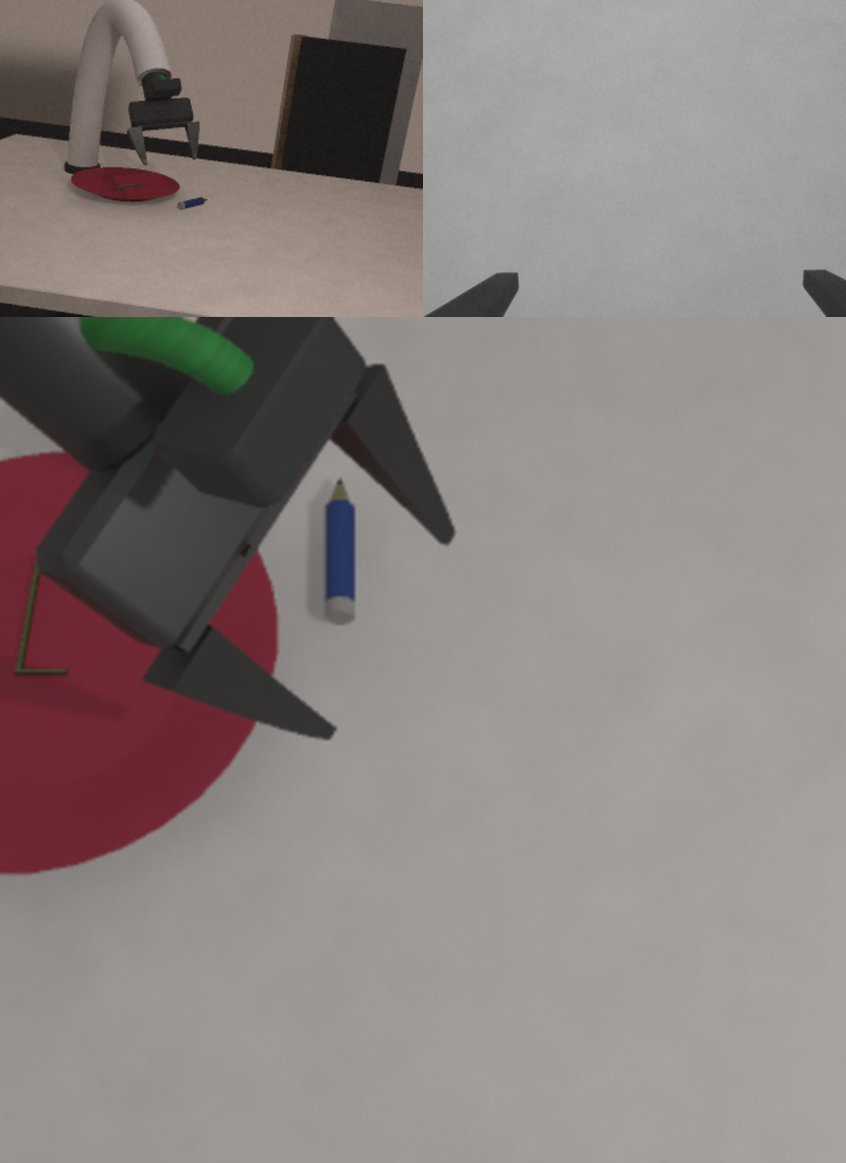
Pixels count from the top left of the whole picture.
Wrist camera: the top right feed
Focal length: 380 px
- From where this photo was taken, how far away is the surface at [678, 153]?
- 11.1 inches
- From the camera's viewpoint, is the surface at [585, 235] closer in than the surface at [514, 140]? (yes/no)
- Yes
- Checking: how far is the surface at [683, 226] from my camera right now?
- 10.1 inches
- Distance from the surface at [721, 173] to the surface at [535, 26]?
- 9.4 inches
- Could you work out the distance between the surface at [683, 226] and the surface at [585, 235]?
- 2.7 inches
